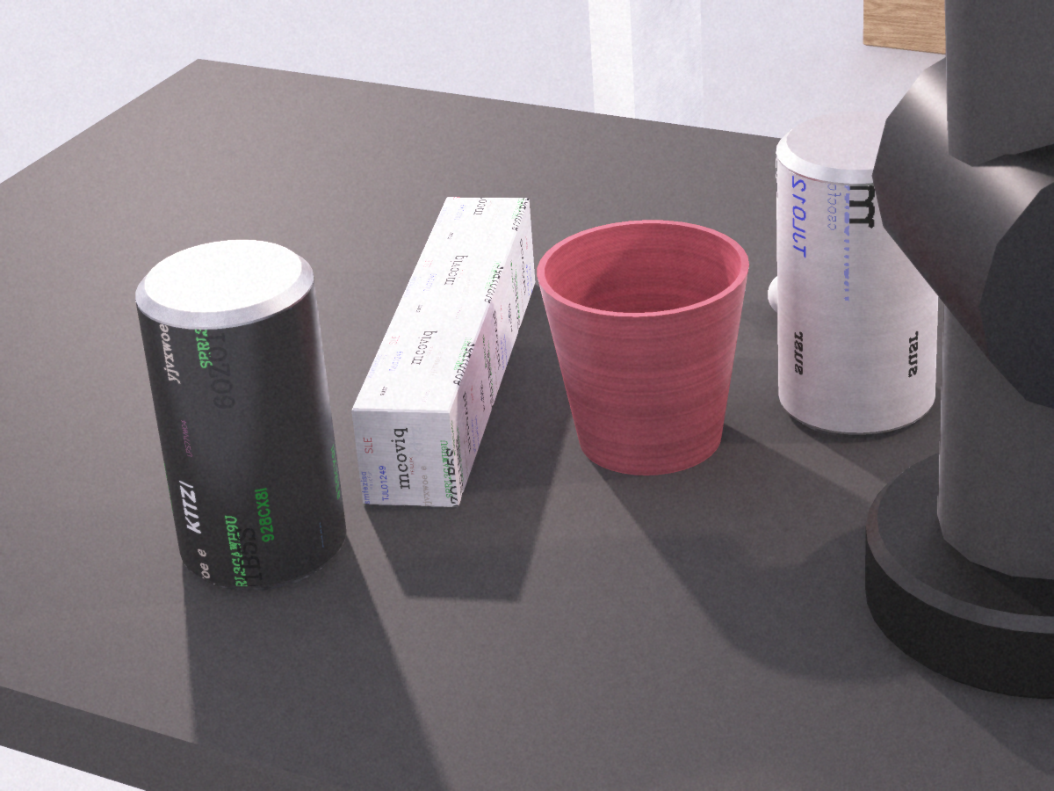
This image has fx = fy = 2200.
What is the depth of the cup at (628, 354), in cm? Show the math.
True span ≈ 10.7 cm
Endpoints: (610, 469), (650, 220)
Apparent span = √((650 - 610)² + (469 - 220)²) = 252 px
Distance from the camera = focal length · true span / apparent span = 2200 · 10.7 / 252 = 93.4 cm
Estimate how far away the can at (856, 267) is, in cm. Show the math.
True span ≈ 13.4 cm
Endpoints: (855, 111), (859, 437)
Apparent span = √((859 - 855)² + (437 - 111)²) = 326 px
Distance from the camera = focal length · true span / apparent span = 2200 · 13.4 / 326 = 90.4 cm
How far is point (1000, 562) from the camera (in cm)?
76.6
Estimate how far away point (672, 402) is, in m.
0.879
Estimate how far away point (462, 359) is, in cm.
90.4
